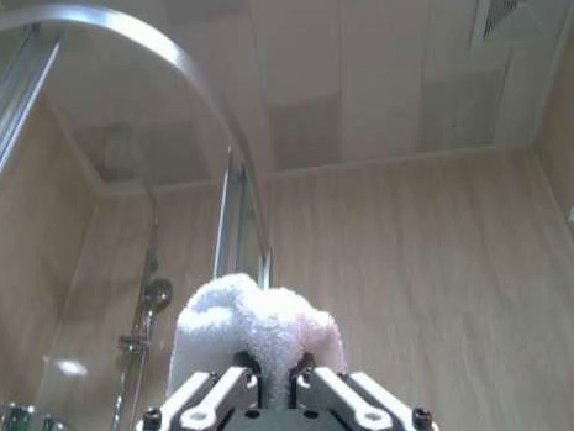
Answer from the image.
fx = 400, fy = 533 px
### Less than 0.7 m between the lens and the point at <126, 85>?
(A) No (B) Yes
(A) No

### Tell me how far into the scene the point at <474, 133> sits, measured from the camera.
(A) 0.87 m (B) 1.74 m
(B) 1.74 m

### So is the point at <331, 78> further from the camera than 0.7 m, would you say?
(A) Yes (B) No
(A) Yes

### For the point at <314, 77> and the point at <41, 59>, how much farther from the camera is the first?
(A) 2.35 m (B) 0.60 m (C) 0.30 m (D) 1.19 m
(B) 0.60 m

